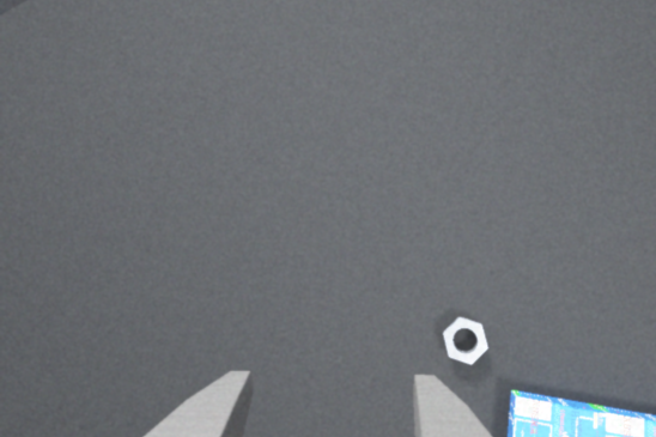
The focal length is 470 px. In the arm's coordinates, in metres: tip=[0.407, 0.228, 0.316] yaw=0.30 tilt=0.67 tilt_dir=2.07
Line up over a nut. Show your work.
Nut: pixel (465, 354)
Going straight down, the gripper lands at: (420, 313)
Error right in the picture ~ 0.038 m
Error up in the picture ~ -0.030 m
Picture right, in the arm's axes = (cos(yaw), sin(yaw)) = (cos(0.30), sin(0.30)) = (0.955, 0.296)
Picture up, in the arm's axes = (-sin(yaw), cos(yaw)) = (-0.296, 0.955)
Move = error right * picture right + error up * picture up = 0.038 * (0.955, 0.296) + (-0.030) * (-0.296, 0.955) = (0.045, -0.017) m
Goal = tip + move = (0.407, 0.228) + (0.045, -0.017) = (0.452, 0.211) m
Distance to move = sqrt(0.045**2 + (-0.017)**2) = 0.048 m
Lined up before moving (within 0.02 m)? 0.048 >= 0.02, so no
